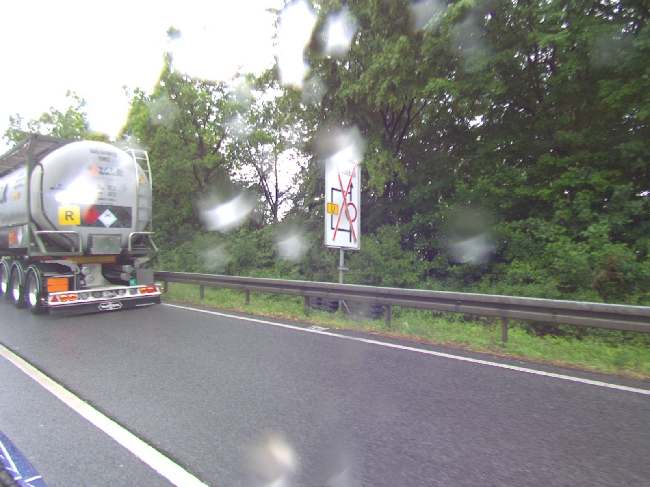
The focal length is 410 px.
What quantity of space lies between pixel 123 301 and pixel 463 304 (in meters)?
6.55

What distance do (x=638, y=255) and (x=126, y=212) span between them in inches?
377

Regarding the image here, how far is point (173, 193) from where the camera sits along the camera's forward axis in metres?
9.26

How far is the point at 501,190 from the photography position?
882 cm

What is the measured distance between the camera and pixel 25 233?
30.0 feet

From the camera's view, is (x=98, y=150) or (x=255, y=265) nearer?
(x=98, y=150)

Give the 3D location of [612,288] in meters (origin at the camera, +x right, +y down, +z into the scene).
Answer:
(5.14, 0.78, 7.31)

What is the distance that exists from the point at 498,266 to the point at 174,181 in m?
7.72

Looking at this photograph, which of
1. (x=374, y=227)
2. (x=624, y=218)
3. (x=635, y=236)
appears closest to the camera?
(x=624, y=218)

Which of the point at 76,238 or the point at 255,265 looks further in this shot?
the point at 255,265

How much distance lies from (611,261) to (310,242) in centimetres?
849

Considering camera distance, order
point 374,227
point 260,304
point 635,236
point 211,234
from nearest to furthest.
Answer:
1. point 635,236
2. point 260,304
3. point 374,227
4. point 211,234

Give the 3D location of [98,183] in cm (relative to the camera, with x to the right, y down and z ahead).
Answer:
(-450, -116, 800)

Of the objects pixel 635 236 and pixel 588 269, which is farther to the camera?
pixel 635 236

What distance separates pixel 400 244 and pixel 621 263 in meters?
4.40

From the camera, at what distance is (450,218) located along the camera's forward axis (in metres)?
9.72

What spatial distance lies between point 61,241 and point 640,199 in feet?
34.8

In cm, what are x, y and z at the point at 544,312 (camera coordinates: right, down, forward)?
(294, 90, 544)

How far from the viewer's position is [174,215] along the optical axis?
942 centimetres

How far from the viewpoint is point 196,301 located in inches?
421

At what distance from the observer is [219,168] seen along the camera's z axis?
18924 millimetres

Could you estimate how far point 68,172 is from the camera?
25.1 feet

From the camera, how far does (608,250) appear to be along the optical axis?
7378 millimetres
